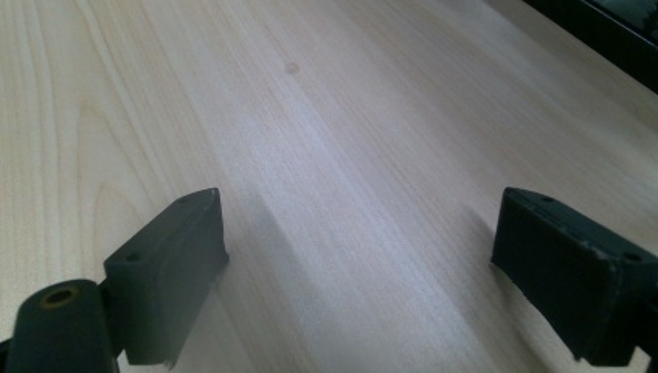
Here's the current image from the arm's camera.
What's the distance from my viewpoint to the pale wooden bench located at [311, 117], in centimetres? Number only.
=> 12.7
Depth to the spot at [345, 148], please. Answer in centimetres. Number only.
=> 12.0
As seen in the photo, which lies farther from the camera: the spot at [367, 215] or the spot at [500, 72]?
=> spot at [500, 72]
